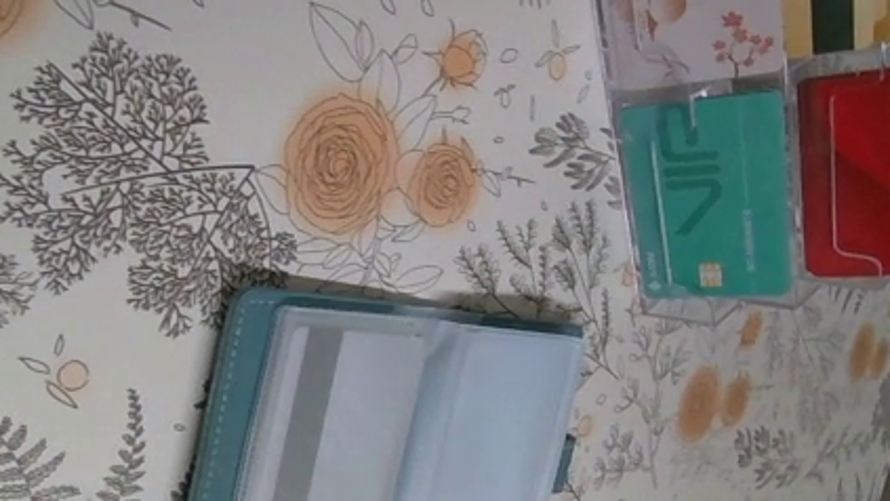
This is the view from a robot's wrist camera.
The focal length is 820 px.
- Teleop here, how wide is the teal card at x=708, y=158 so I can set the jaws? (in cm) Leave out the unit.
= 5.5
- Tell me how far into the scene the teal card at x=708, y=158 sits, measured from the camera. (in cm) Leave out the unit.
= 30.2
